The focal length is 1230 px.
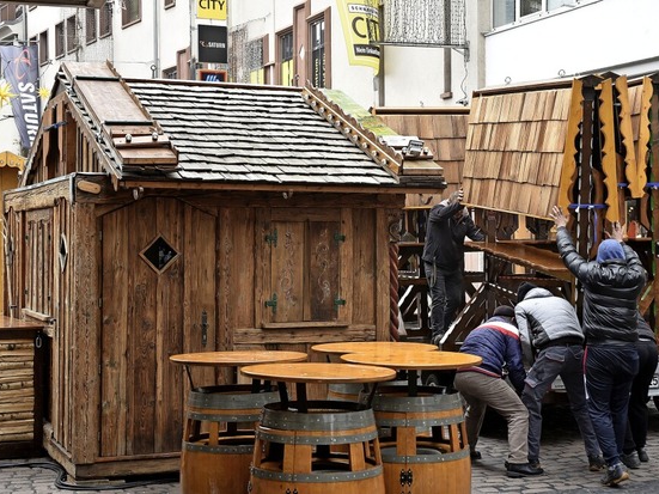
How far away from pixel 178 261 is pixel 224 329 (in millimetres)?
681

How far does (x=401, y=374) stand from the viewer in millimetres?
11080

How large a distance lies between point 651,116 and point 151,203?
5093 mm

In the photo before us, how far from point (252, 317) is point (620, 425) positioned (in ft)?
10.3

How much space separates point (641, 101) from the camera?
1170 cm

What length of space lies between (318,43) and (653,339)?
19675 millimetres

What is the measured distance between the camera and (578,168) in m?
11.8

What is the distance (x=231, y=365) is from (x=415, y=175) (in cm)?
279

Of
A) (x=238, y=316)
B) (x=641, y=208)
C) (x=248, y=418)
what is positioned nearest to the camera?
(x=248, y=418)

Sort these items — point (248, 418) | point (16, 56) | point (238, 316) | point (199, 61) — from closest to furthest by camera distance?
point (248, 418) → point (238, 316) → point (199, 61) → point (16, 56)

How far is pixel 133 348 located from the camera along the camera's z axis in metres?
9.74

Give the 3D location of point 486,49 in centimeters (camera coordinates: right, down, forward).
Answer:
(285, -359, 2234)

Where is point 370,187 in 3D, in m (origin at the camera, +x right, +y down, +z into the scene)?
(0.34, -0.50, 10.16)

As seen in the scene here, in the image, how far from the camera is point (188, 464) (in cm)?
820

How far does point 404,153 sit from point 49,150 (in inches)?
145

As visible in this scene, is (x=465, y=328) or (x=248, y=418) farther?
(x=465, y=328)

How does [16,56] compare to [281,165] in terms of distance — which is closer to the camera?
[281,165]

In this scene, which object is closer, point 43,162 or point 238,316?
point 238,316

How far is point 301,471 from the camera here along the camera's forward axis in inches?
280

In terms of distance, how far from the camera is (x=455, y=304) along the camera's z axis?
14.7 metres

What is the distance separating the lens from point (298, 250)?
33.8ft

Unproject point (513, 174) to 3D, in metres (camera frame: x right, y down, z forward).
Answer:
(1.94, -0.77, 12.91)

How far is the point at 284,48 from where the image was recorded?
103 feet
